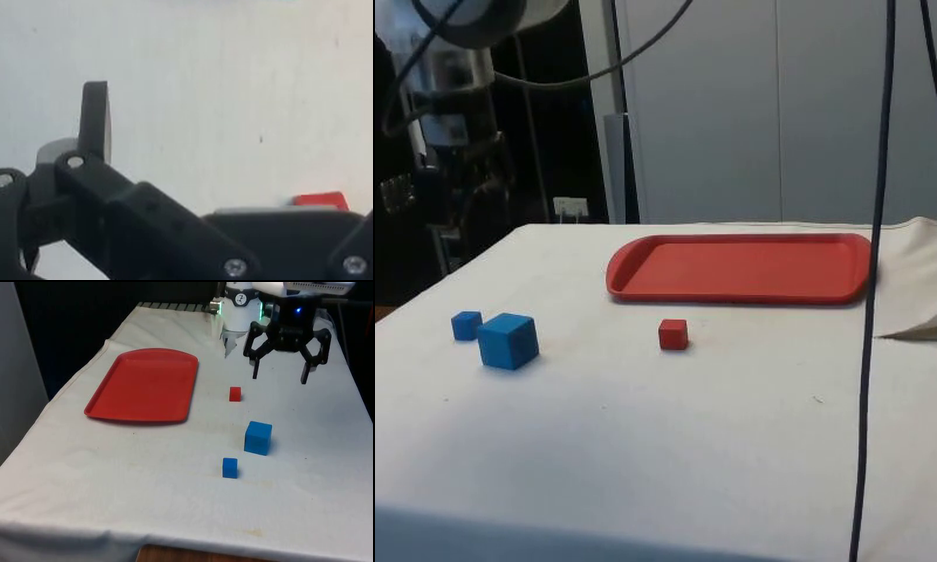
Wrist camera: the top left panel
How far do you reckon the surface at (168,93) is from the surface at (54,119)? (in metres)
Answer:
about 0.065 meters
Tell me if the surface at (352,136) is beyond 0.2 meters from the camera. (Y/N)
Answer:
Y
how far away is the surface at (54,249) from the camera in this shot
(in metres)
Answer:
about 0.492 meters
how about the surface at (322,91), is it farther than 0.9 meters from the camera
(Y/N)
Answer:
N
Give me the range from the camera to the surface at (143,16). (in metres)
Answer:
about 0.413 meters
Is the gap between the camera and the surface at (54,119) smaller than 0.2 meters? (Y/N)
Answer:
N
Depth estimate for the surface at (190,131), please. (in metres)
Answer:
about 0.455 meters
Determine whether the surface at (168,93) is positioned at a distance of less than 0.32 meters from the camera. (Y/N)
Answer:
N
